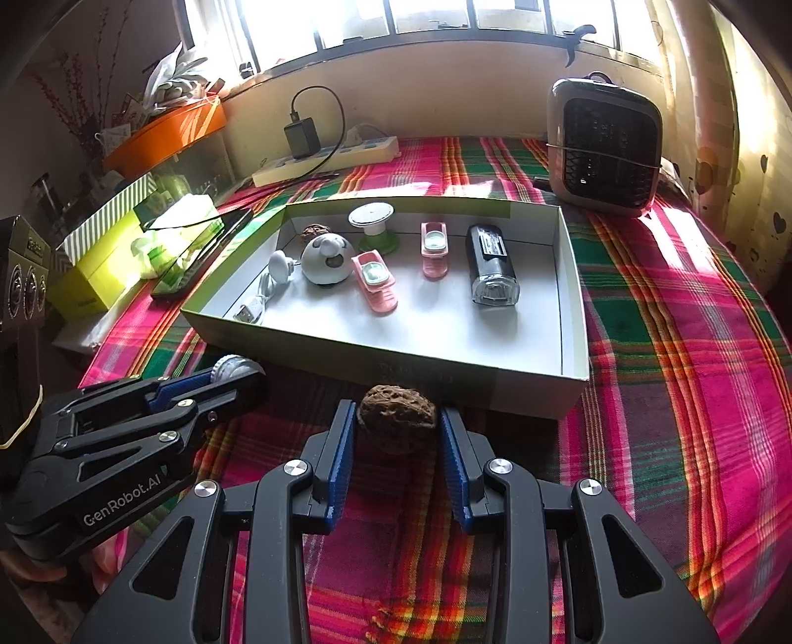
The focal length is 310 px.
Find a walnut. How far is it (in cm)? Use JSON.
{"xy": [400, 421], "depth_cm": 10.4}
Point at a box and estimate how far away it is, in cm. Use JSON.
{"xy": [520, 358], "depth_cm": 15.0}
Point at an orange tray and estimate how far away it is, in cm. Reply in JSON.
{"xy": [188, 124], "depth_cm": 34.6}
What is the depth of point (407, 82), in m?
0.40
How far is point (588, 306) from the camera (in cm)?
16.7
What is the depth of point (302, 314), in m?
0.20
